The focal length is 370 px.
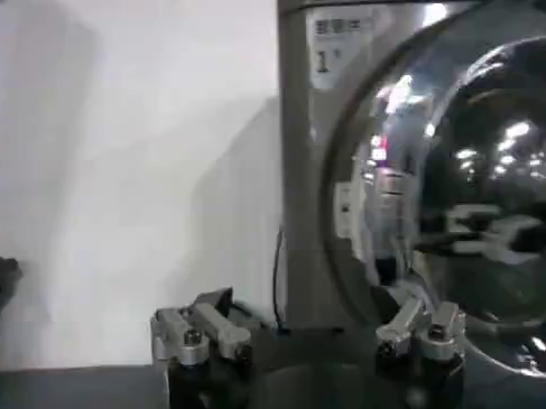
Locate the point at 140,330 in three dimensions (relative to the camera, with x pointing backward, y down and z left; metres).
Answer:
(-1.426, 0.480, 0.504)

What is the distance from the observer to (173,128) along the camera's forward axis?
4.596 ft

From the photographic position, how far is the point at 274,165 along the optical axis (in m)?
1.406

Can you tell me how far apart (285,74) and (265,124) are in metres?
0.838

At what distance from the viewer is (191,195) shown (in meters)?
1.410

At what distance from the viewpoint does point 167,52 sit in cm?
138.9

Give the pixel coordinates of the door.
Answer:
(512,201)

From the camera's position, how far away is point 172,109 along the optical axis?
1.398 m

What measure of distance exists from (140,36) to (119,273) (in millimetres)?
896

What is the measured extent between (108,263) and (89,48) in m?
0.809

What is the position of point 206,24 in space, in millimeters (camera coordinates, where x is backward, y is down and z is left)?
(-1388, -674, 246)

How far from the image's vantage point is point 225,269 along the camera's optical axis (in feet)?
4.636

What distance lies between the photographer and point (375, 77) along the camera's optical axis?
548 mm

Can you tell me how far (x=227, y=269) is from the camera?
1.413 metres

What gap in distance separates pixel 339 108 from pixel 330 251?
220mm
